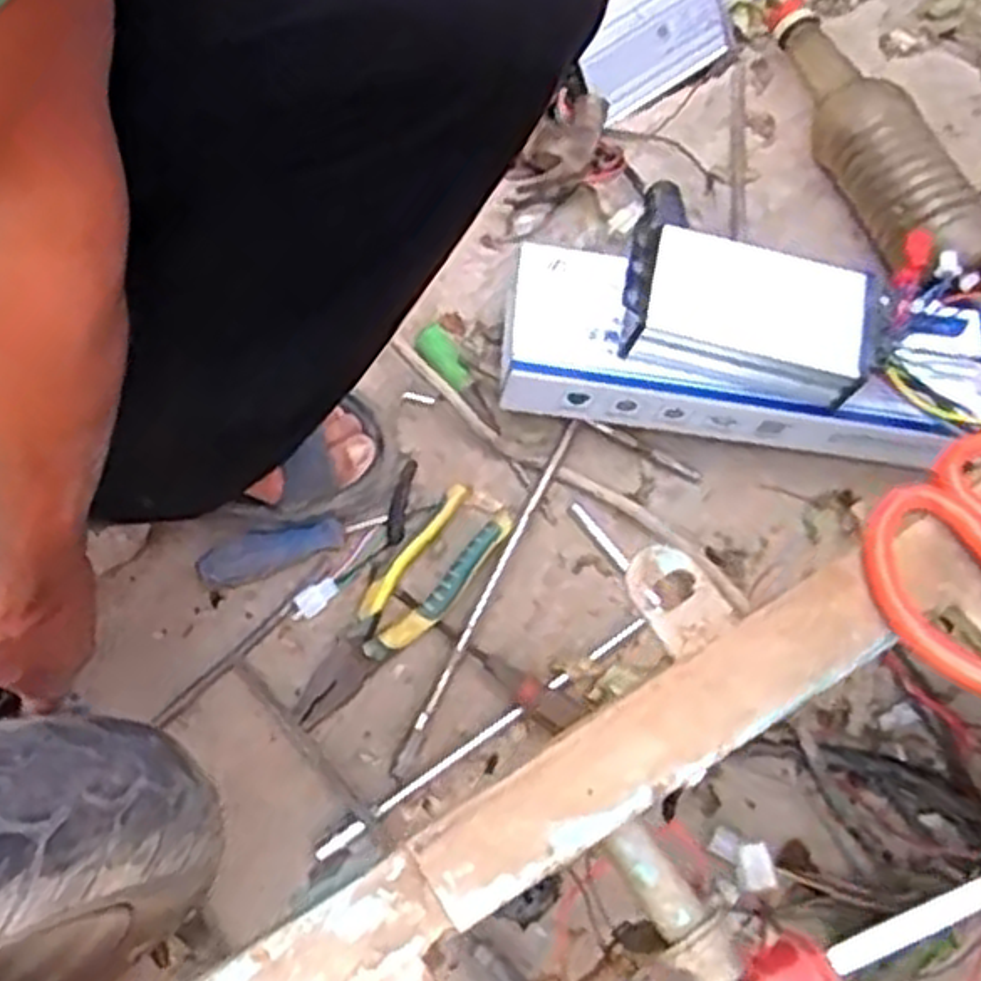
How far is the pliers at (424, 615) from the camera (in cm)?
74.4
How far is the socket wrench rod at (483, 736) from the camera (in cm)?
71.1
